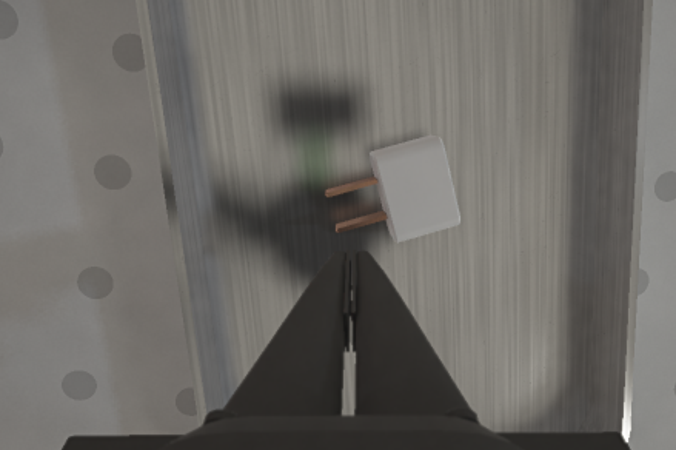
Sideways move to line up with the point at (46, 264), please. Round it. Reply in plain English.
My estimate is 4 inches to the left.
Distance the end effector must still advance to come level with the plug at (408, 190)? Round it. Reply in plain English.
About 1 inch.
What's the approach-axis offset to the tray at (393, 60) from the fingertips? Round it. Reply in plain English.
2 inches from the fingertips.
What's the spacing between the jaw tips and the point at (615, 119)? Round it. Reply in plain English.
4 inches away.
